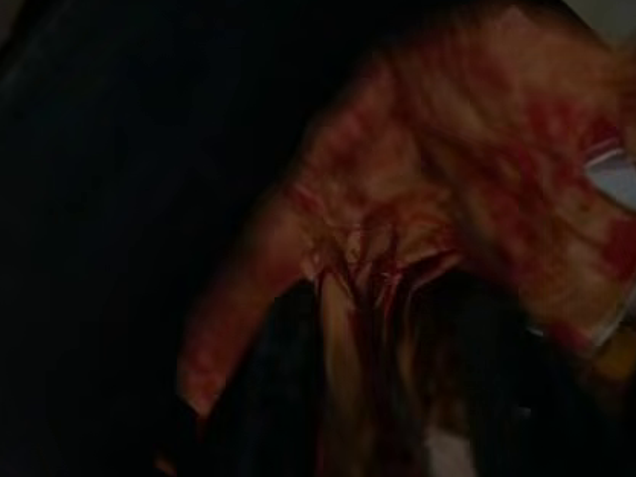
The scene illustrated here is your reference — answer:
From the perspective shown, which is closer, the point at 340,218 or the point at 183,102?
the point at 340,218

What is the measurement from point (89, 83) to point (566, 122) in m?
0.226

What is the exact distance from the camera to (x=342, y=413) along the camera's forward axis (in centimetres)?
10.6

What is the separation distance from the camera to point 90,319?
30.7 centimetres

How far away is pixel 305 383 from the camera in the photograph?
88 mm

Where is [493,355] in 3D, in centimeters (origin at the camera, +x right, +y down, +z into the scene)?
(2.4, 1.6, 8.6)

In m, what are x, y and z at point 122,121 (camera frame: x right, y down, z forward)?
(-0.095, -0.057, 0.304)

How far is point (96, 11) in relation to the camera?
11.84 inches

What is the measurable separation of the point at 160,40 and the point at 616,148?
226 mm

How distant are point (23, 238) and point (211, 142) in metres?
0.099

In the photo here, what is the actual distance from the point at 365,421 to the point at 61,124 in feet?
0.792

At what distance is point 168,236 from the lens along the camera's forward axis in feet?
1.030

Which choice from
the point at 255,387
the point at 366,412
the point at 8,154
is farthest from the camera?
the point at 8,154

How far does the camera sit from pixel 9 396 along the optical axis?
0.990ft

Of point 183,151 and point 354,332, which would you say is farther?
point 183,151

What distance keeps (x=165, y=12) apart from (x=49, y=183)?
101 mm

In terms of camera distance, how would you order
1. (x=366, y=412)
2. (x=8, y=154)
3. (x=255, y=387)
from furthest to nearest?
1. (x=8, y=154)
2. (x=366, y=412)
3. (x=255, y=387)

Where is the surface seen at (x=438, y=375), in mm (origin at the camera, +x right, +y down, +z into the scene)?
(20, 23, 104)

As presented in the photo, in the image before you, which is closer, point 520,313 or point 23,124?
point 520,313

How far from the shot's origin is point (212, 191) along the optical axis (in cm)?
31.8

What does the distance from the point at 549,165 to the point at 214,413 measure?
0.396 feet

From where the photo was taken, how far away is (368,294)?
0.105 meters

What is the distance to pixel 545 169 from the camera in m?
0.167
